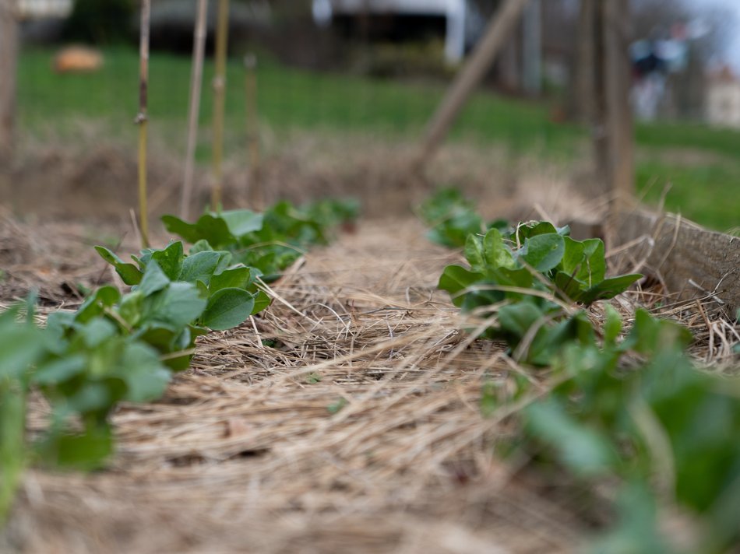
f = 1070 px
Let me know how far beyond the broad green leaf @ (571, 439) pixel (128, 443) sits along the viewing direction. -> 11.3 centimeters
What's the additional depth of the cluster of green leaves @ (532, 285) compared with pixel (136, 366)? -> 12.3 centimeters
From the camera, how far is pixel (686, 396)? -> 55.5 centimeters
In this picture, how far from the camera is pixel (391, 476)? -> 62.4 centimeters
